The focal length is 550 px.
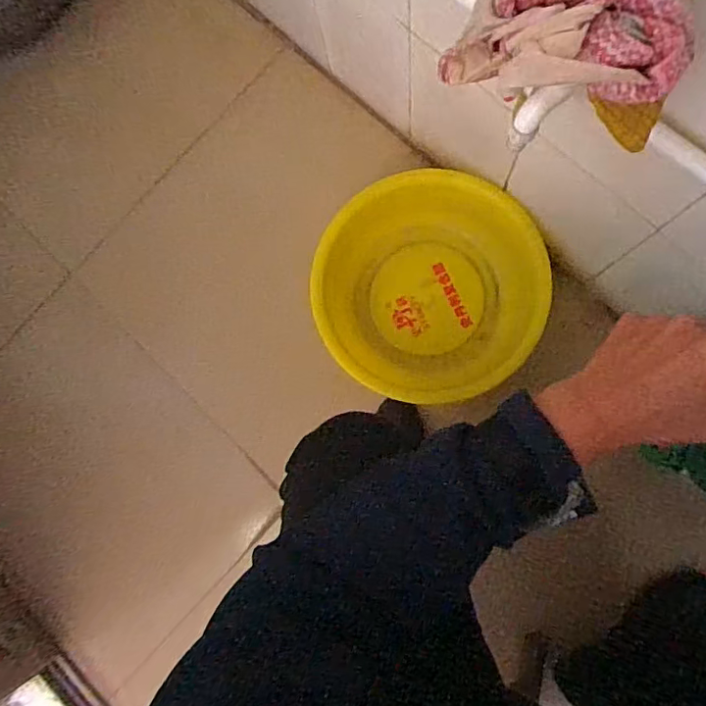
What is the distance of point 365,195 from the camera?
860 mm

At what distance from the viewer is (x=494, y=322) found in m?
0.889

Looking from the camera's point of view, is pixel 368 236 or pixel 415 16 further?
pixel 368 236

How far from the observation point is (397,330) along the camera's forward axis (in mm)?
899

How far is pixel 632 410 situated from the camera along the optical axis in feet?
1.158

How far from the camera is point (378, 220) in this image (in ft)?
2.901

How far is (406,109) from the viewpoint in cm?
87.0

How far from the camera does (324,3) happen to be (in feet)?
2.661

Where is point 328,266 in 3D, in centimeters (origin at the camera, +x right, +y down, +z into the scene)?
(-3.7, -13.4, 84.8)

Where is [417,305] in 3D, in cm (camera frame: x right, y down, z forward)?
(10.6, -7.9, 90.8)

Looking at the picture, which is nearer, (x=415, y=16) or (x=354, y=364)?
(x=415, y=16)

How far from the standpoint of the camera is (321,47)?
0.922m

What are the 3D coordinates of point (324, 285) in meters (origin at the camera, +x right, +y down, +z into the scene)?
(-0.044, -0.103, 0.839)

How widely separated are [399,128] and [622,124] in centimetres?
57.9

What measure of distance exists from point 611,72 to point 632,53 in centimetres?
1.4

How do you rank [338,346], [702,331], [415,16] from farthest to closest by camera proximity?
[338,346], [415,16], [702,331]

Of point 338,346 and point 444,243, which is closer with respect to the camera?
point 338,346

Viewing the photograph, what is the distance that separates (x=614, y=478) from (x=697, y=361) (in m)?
0.350

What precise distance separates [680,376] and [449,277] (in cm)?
58.8

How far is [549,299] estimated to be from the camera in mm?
795

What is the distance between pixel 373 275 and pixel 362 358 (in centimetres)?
14.8

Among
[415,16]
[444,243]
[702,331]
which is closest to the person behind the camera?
[702,331]

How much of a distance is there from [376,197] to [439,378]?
304mm
